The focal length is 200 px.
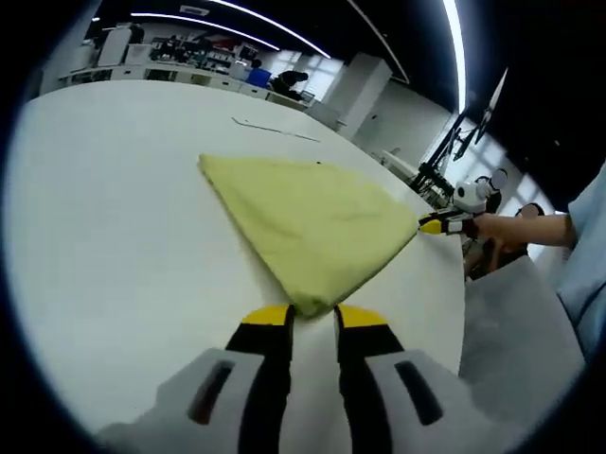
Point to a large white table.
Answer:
(104, 217)

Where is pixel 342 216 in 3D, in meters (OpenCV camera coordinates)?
(0.039, -0.008, 0.254)

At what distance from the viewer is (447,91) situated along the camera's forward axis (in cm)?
291.0

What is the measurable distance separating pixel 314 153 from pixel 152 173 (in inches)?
14.83

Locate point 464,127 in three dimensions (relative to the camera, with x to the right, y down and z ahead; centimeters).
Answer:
(361.0, -225.3, 328.5)

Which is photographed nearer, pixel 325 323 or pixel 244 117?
pixel 325 323

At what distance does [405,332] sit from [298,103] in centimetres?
308.6

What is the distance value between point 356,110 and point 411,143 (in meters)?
1.565

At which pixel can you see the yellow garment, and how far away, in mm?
(308,221), 208 mm

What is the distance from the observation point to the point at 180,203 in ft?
0.491

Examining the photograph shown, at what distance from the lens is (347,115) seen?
3828mm

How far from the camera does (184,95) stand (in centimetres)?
44.5

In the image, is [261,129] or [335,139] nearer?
[261,129]

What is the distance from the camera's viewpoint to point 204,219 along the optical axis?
0.501 feet

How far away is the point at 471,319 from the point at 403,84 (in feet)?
18.466

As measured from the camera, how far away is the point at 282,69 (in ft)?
16.172

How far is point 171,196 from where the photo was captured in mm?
150

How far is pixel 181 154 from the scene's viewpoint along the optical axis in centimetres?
20.6

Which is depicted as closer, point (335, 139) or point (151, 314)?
point (151, 314)
